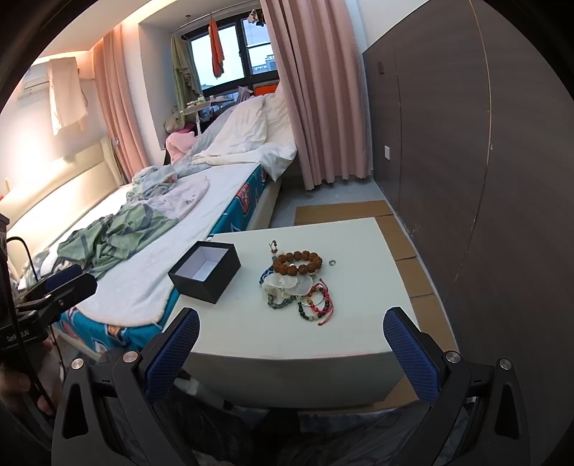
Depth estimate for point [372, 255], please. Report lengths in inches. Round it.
17in

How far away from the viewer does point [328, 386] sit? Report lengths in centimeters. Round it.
35cm

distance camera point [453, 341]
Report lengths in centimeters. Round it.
61cm

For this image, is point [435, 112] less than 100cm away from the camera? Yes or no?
yes

